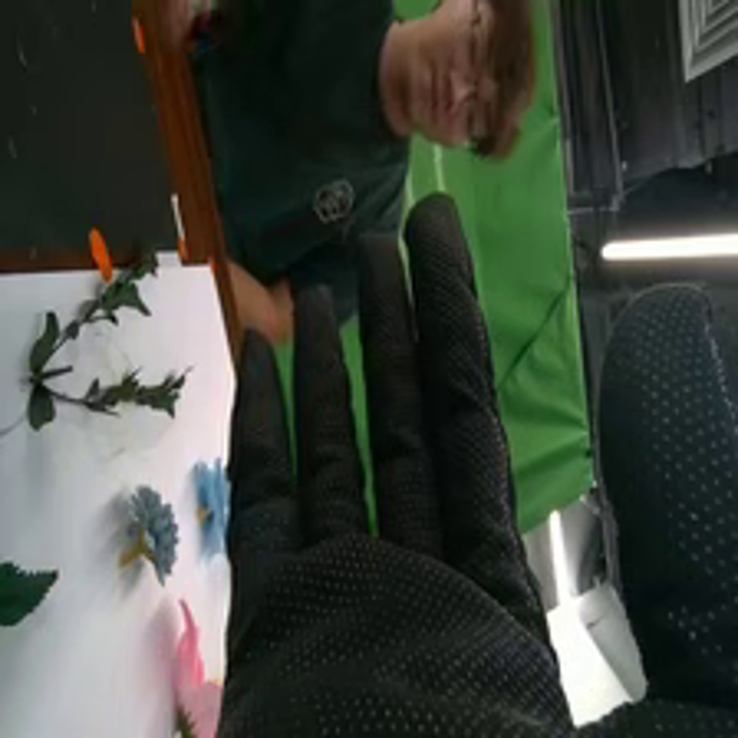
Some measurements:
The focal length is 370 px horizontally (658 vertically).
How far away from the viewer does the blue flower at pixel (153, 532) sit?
around 0.217 metres
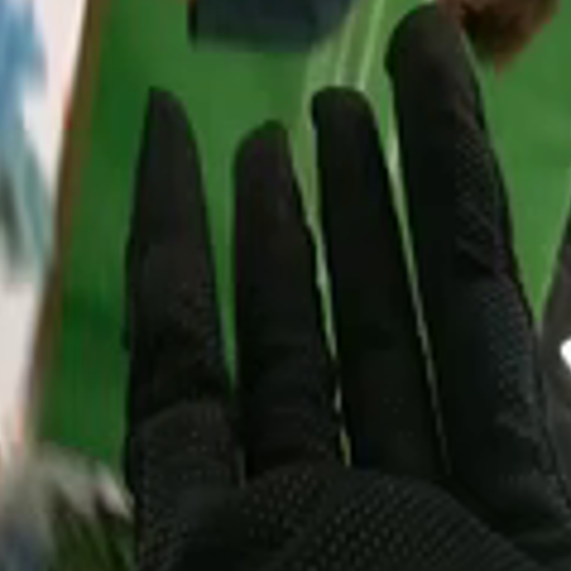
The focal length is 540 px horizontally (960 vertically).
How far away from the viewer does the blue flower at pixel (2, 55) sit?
around 0.244 metres
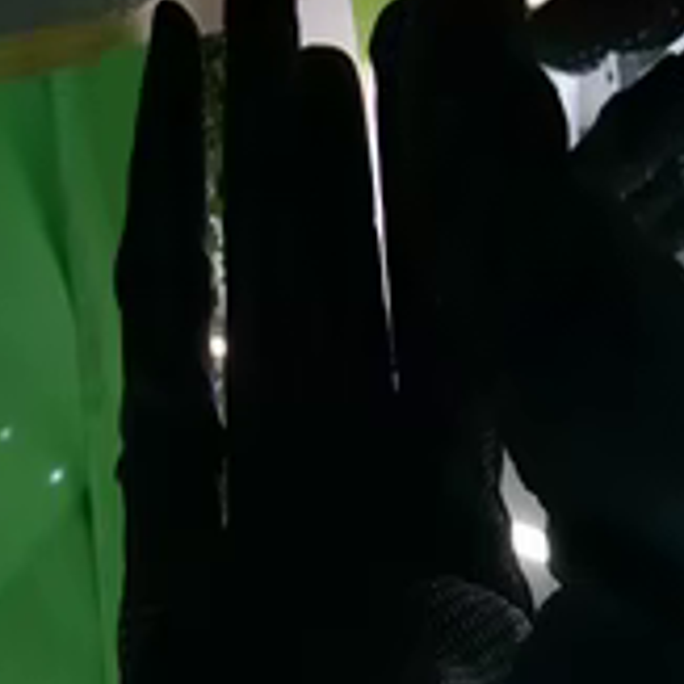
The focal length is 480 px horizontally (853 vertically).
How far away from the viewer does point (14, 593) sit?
around 1.085 metres
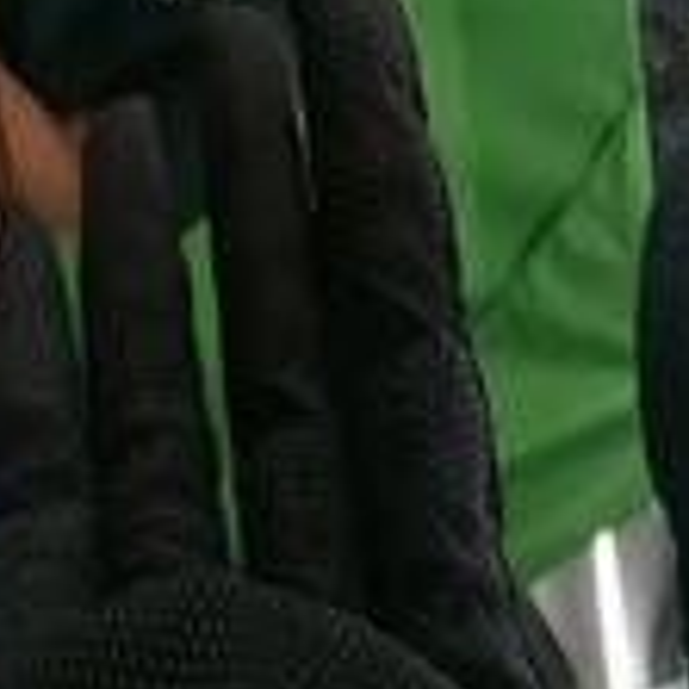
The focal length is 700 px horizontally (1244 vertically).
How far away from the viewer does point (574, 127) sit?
around 1.371 metres
